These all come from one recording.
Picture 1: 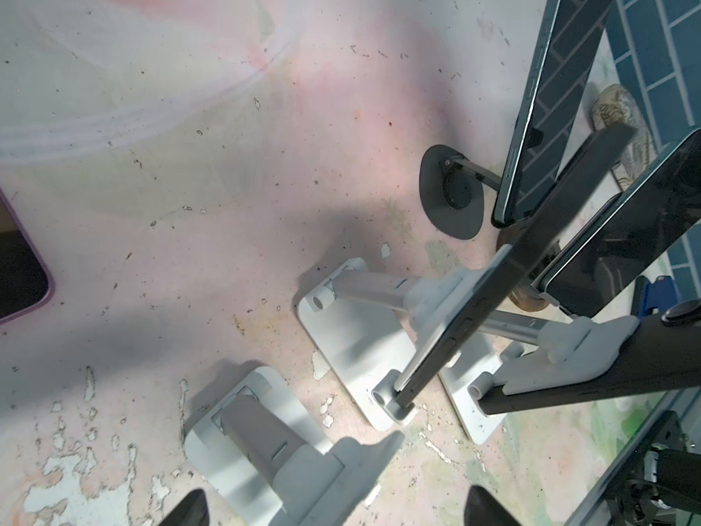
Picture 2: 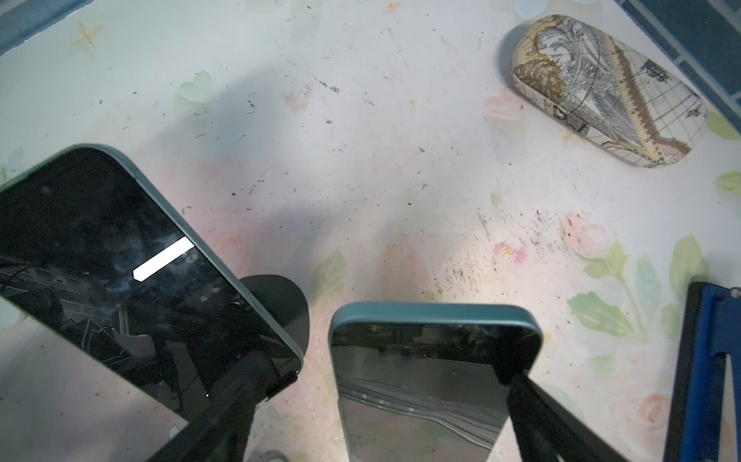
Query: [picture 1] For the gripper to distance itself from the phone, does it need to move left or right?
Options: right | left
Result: left
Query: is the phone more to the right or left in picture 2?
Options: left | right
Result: left
